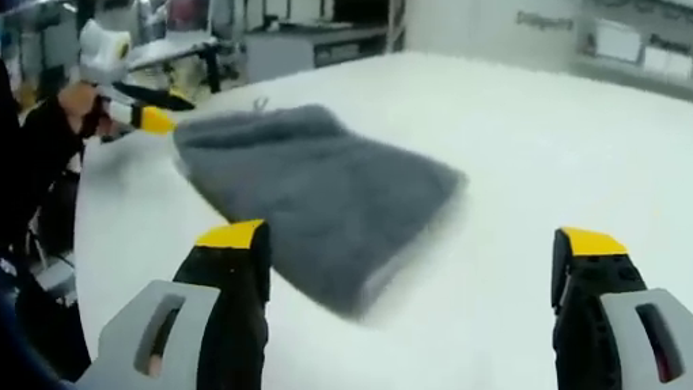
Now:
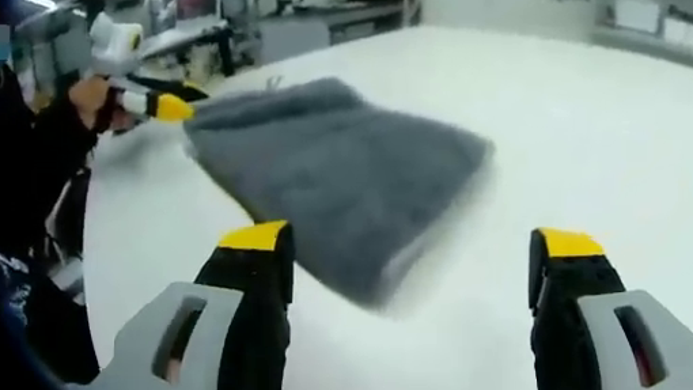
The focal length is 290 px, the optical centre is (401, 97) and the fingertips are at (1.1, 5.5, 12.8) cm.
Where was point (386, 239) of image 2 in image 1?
[364, 259]
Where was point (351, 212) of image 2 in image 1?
[332, 233]
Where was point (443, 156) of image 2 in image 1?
[418, 186]
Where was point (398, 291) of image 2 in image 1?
[375, 306]
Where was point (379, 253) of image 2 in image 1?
[358, 271]
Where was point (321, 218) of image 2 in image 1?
[304, 237]
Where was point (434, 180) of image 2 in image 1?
[409, 207]
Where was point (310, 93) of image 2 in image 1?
[295, 118]
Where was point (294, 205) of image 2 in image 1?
[278, 223]
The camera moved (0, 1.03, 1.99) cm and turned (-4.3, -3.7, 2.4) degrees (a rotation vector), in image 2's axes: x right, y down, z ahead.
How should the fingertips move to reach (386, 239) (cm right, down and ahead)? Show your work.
Same point in image 1: (364, 259)
Lens distortion: too large to triangulate
Depth ≈ 16.0 cm
Right of the camera ≈ -0.9 cm
Down from the camera ≈ 8.6 cm
From the fingertips = (right, down, depth) − fingertips = (-0.9, 8.6, 16.0) − (1.1, 5.5, 12.8) = (-2.0, 3.1, 3.2) cm
Between the fingers? no
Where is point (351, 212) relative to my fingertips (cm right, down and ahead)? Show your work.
Same point in image 1: (332, 233)
Lens distortion: too large to triangulate
Depth ≈ 18.3 cm
Right of the camera ≈ -3.4 cm
Down from the camera ≈ 7.8 cm
From the fingertips = (right, down, depth) − fingertips = (-3.4, 7.8, 18.3) − (1.1, 5.5, 12.8) = (-4.5, 2.3, 5.5) cm
Between the fingers? no
